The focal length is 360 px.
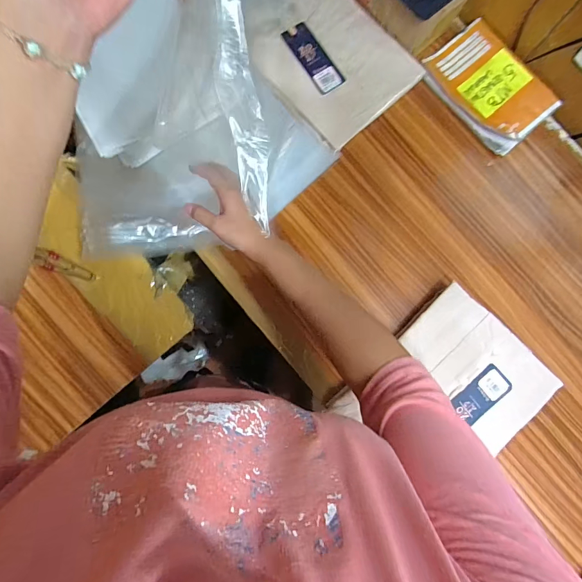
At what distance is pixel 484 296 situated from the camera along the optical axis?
0.570m

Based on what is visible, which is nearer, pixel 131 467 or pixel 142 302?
pixel 131 467

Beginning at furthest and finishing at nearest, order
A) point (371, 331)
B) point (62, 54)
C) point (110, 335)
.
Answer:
point (110, 335) → point (371, 331) → point (62, 54)

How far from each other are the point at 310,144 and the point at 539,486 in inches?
24.21

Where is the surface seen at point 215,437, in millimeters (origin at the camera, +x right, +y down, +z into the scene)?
(-50, 96, 238)

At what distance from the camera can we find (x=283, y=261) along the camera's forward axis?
16.61 inches

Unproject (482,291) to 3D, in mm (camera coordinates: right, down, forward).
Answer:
(301, 2, 570)

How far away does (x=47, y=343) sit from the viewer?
20.10 inches

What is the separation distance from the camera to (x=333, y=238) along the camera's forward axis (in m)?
0.560

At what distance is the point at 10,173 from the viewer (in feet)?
0.712

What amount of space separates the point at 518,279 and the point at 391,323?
222mm

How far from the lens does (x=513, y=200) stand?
597 mm

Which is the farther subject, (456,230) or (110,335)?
(456,230)

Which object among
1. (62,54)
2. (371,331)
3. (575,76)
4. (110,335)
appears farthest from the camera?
(575,76)

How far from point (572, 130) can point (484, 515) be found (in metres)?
0.677

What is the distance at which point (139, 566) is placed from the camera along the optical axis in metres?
0.154

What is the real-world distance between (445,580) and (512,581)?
0.046 meters

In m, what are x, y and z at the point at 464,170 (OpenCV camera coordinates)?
(0.286, -0.198, 0.596)

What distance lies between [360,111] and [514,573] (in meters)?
0.577

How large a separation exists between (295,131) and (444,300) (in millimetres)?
334

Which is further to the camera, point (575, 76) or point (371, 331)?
point (575, 76)

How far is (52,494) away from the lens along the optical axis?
0.182m

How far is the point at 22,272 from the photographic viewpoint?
10.10 inches
